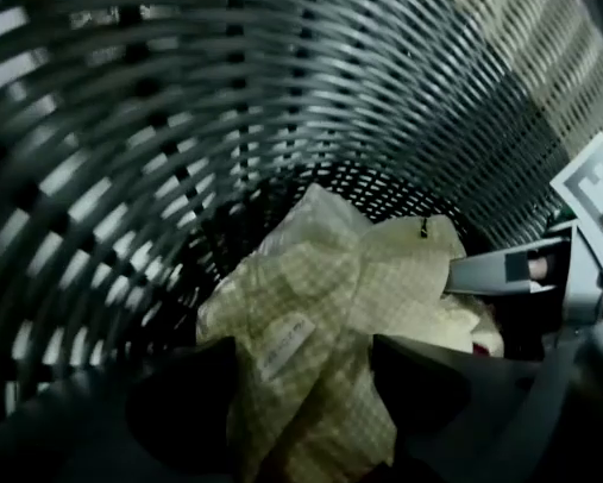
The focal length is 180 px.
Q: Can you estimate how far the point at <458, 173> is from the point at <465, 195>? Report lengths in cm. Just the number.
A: 3.2
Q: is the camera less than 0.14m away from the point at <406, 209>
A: No
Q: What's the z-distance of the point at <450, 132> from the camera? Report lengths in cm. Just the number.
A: 11.8
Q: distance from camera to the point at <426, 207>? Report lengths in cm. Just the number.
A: 18.3
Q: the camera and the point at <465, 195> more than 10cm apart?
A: Yes
